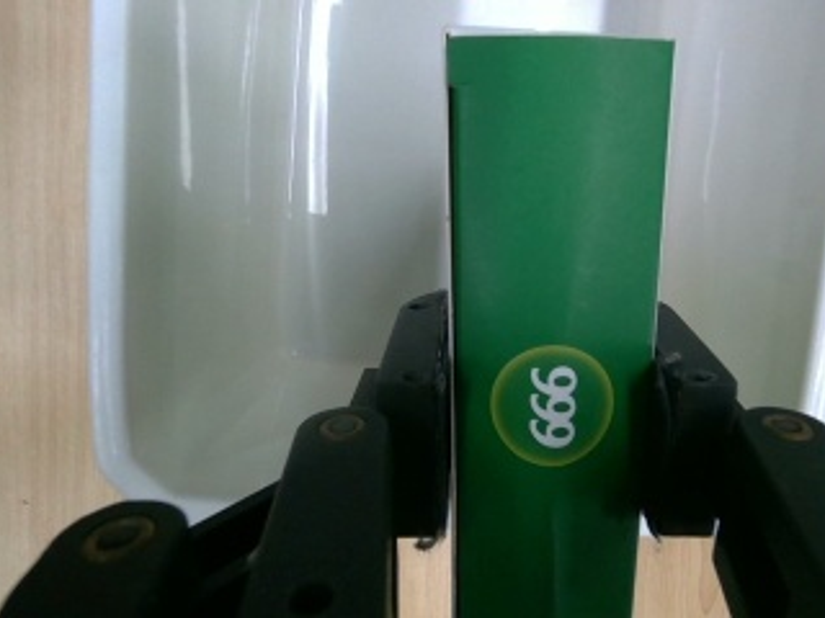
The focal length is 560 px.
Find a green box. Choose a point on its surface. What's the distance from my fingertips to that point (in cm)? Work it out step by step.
Where the fingertips would meet: at (530, 341), depth ≈ 11.2 cm
Green box: at (558, 96), depth ≈ 7.3 cm
Forward = object depth − fingertip depth = 7.3 − 11.2 = -3.9 cm
Right of the fingertips ≈ 0.1 cm
Down from the fingertips ≈ -3.4 cm
Straight-line distance = √(forward² + right² + down²) = √((-3.9)² + 0.1² + (-3.4)²) = 5.2 cm
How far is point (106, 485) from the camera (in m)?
0.247
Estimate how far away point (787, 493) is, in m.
0.060
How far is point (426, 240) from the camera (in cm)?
25.1
